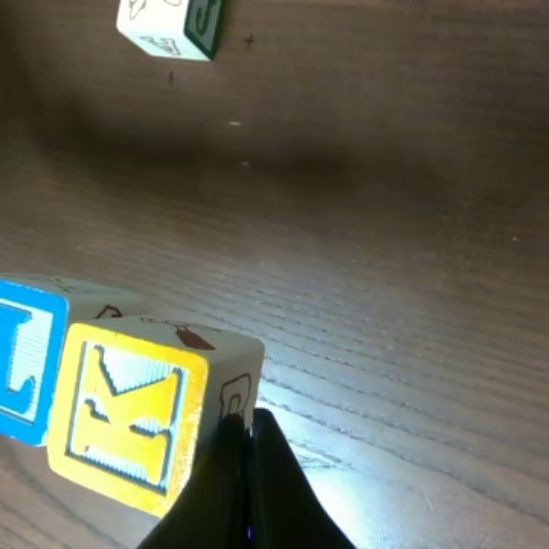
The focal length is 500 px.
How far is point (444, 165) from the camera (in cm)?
18.1
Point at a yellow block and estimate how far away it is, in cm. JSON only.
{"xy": [124, 421], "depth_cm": 8.3}
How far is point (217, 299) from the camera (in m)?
0.21
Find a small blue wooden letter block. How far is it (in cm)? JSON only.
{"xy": [9, 325], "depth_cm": 9.9}
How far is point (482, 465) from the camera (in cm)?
17.9
